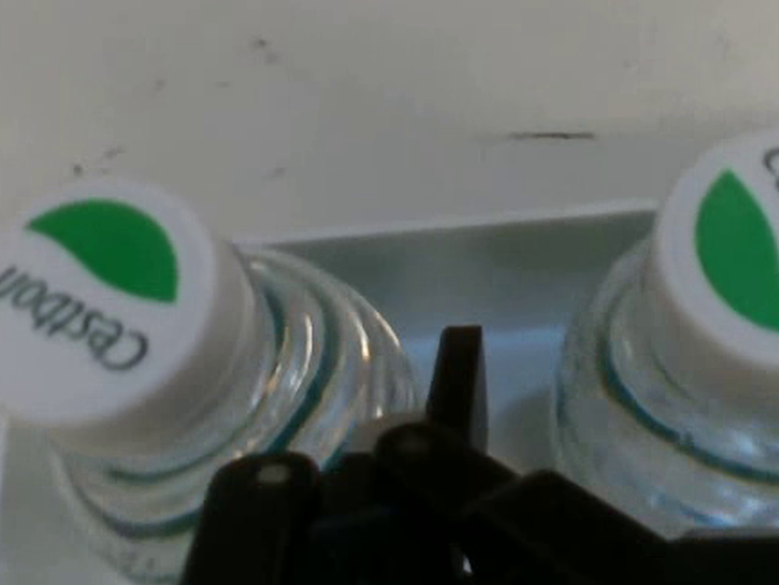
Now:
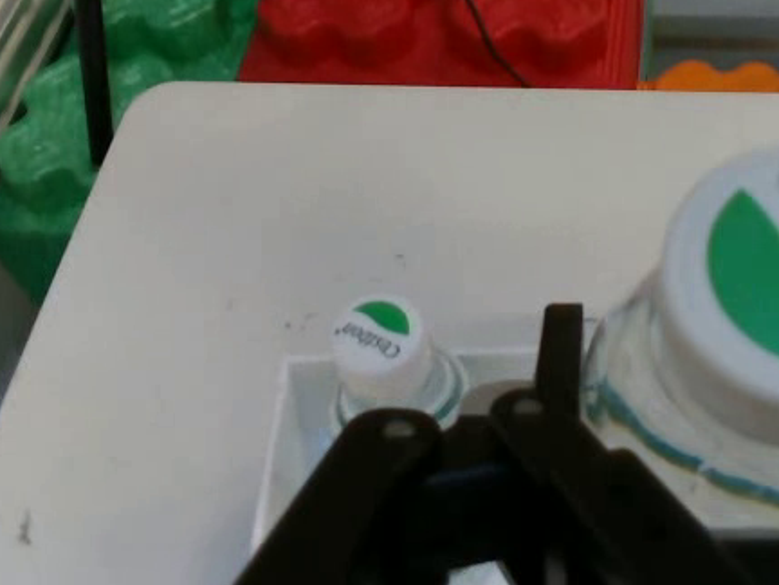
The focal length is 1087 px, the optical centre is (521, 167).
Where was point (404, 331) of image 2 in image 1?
[164, 289]
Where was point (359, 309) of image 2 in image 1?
[45, 226]
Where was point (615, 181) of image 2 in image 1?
out of view
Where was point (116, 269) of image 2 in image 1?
out of view
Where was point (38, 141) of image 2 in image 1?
out of view
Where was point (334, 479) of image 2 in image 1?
on the gripper
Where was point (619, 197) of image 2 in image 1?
out of view
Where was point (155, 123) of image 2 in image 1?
out of view
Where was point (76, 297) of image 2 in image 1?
out of view
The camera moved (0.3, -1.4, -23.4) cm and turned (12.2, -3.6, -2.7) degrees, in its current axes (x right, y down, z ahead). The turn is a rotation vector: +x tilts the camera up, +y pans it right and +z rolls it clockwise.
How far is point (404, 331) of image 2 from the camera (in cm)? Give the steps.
Match in image 1: (164, 289)
Lens distortion: small
Without the rotation = (164, 289) rotated by (-12.2, 3.6, 2.7) degrees = (213, 512)
Shift in x = 213 - 404 = -191 px
Pixels from centre = 213 - 521 = -308 px
Depth = (focal length * move right - pixels from centre * move ahead) / shift = (1087 * 0.3 - (-308) * (-23.4)) / (-191) = (326.1 - 7207.2) / (-191) = -6881.1 / (-191) = 36.0 cm
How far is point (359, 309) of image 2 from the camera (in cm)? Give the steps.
Match in image 1: (45, 226)
Lens distortion: small
Without the rotation = (45, 226) rotated by (-12.2, 3.6, 2.7) degrees = (103, 438)
Shift in x = 103 - 359 = -256 px
Pixels from centre = 103 - 521 = -418 px
Depth = (focal length * move right - pixels from centre * move ahead) / shift = (1087 * 0.3 - (-418) * (-23.4)) / (-256) = (326.1 - 9781.2) / (-256) = -9455.1 / (-256) = 36.9 cm
